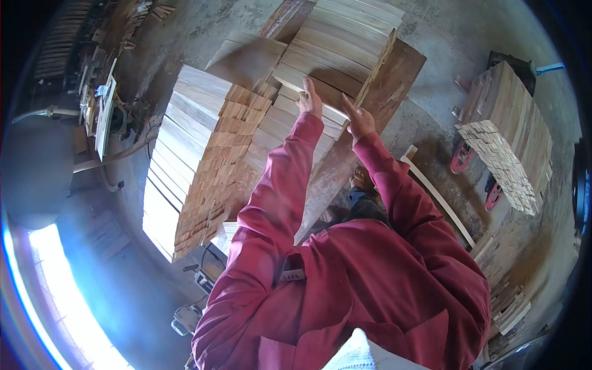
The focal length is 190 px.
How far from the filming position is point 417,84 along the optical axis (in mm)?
1089

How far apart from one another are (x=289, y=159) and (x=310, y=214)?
1.367 feet

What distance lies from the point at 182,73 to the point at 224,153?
310mm

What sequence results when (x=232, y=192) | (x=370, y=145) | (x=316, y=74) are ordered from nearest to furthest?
(x=370, y=145)
(x=316, y=74)
(x=232, y=192)

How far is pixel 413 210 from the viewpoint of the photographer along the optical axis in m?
0.351

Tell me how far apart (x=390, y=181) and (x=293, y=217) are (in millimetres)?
226

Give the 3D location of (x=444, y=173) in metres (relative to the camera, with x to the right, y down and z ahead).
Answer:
(1.162, -0.100, 1.166)

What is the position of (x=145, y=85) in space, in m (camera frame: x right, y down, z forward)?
(-2.489, -1.661, 2.019)

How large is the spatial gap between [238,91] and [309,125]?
0.220 meters

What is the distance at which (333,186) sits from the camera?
71.8cm

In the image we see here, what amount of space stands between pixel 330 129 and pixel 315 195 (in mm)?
273

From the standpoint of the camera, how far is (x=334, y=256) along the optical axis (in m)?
0.350

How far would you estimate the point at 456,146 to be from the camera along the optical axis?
3.586ft

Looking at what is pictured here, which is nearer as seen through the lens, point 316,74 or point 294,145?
point 294,145

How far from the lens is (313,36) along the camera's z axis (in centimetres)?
41.9

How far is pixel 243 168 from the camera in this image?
2.543 feet

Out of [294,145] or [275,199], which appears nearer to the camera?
[275,199]

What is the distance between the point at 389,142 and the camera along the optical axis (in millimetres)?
1280

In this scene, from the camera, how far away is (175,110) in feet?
1.545

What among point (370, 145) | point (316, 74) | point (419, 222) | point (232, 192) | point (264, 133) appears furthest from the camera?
point (232, 192)

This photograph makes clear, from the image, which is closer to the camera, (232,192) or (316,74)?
(316,74)

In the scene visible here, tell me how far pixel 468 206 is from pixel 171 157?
1.997 m

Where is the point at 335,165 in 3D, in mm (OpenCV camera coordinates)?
(143, -78, 694)
